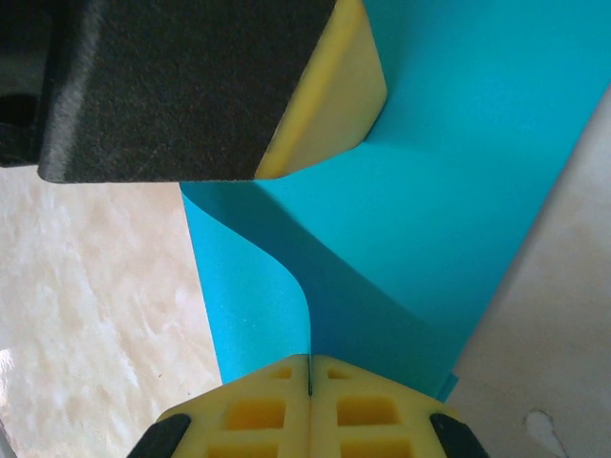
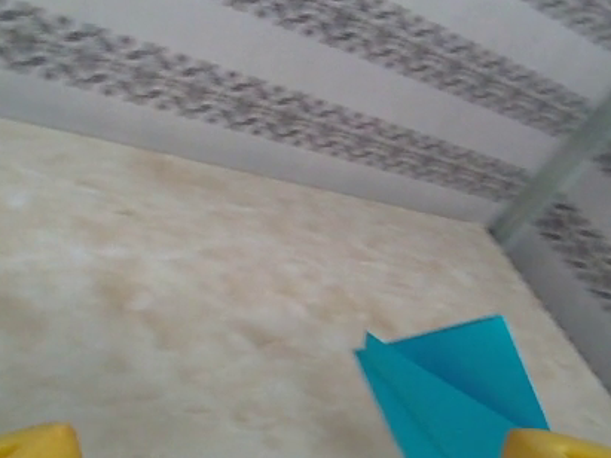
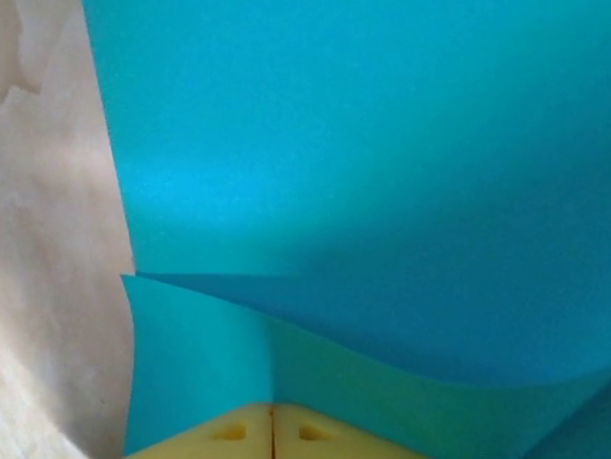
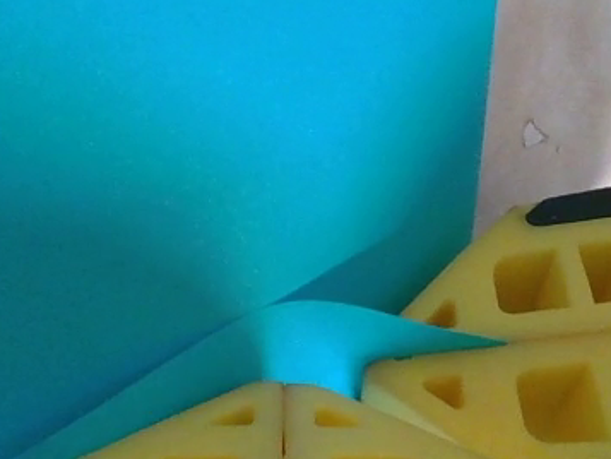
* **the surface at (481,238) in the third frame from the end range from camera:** 912mm
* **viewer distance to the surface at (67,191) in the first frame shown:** 182mm
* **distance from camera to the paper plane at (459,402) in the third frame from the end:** 254mm
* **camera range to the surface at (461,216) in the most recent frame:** 124mm
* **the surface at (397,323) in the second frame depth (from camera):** 630mm
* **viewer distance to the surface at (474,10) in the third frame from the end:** 700mm
